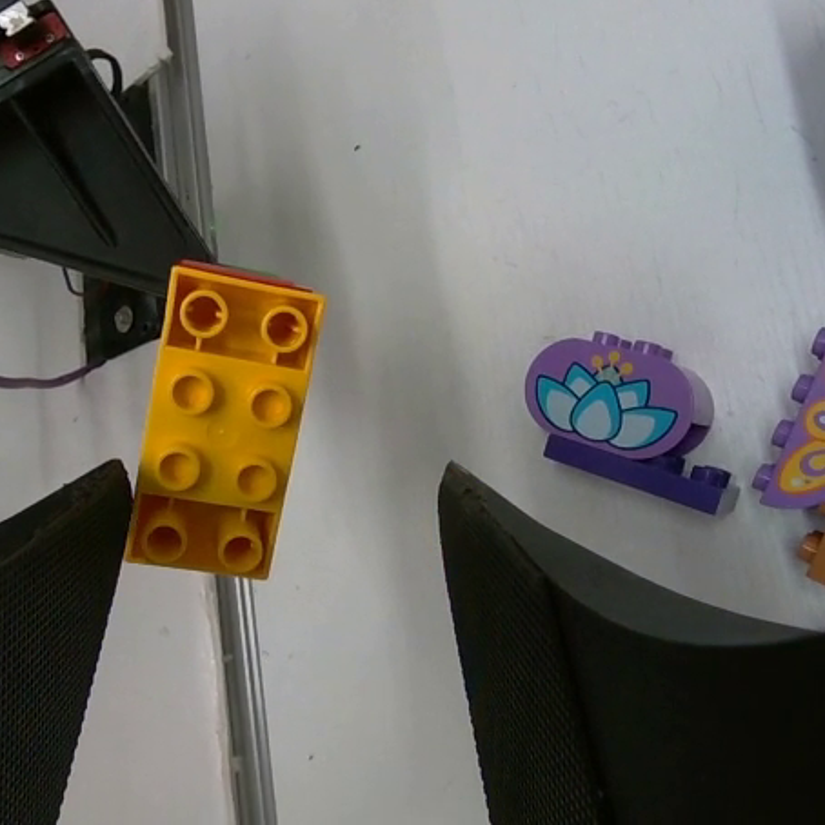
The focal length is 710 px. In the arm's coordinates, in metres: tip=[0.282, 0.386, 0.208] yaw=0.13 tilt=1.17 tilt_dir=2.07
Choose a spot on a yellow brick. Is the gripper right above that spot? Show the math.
Yellow brick: at (222, 417)
Going straight down, the gripper lands at: (282, 478)
Gap right in the image ≈ -0.005 m
Gap up in the image ≈ 0.013 m
Image right, in the arm's axes = (cos(yaw), sin(yaw)) = (cos(0.13), sin(0.13)) = (0.992, 0.130)
Image up, in the arm's axes = (-sin(yaw), cos(yaw)) = (-0.130, 0.992)
Move = gap right × image right + gap up × image up = -0.005 × (0.992, 0.130) + 0.013 × (-0.130, 0.992) = (-0.007, 0.012) m
Goal = tip + move = (0.282, 0.386) + (-0.007, 0.012) = (0.275, 0.398) m
Distance to move = √((-0.007)² + 0.012²) = 0.014 m
Lined up (within 0.02 m)? 0.014 < 0.02, so yes
